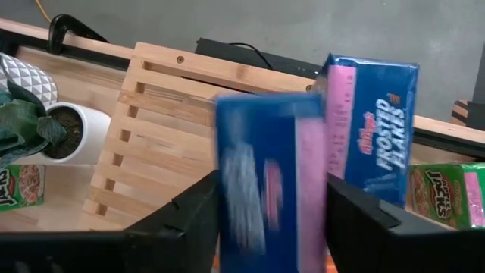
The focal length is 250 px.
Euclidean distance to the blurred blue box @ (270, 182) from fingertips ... 2.4 centimeters
